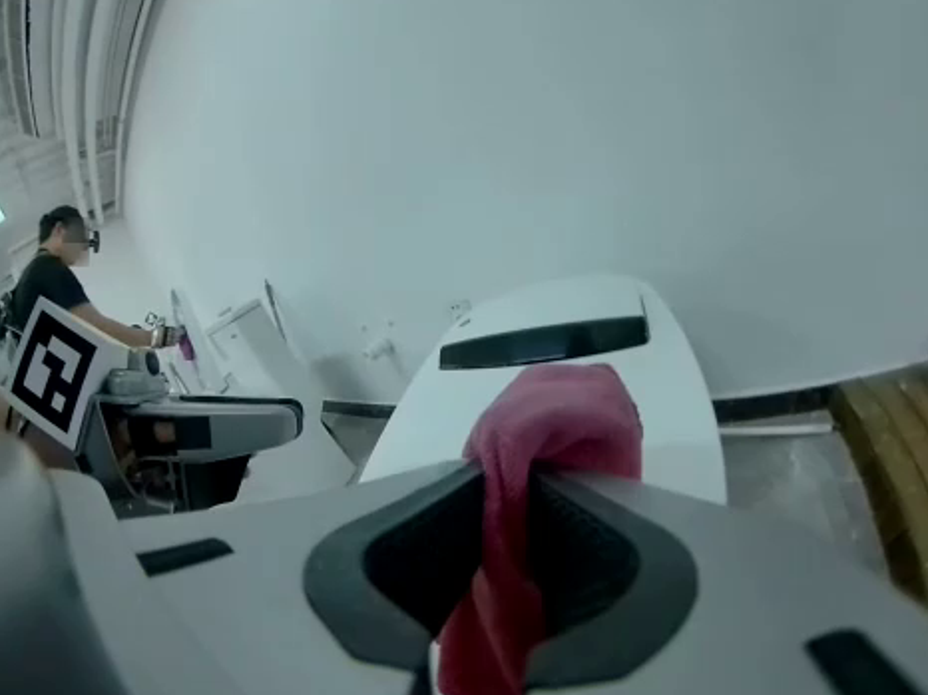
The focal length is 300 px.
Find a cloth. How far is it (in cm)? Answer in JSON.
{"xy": [522, 512], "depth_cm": 9.4}
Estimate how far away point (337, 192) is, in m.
0.760
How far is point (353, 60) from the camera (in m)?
0.557
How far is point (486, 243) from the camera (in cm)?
68.7
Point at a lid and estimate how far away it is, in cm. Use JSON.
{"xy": [552, 307], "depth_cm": 44.5}
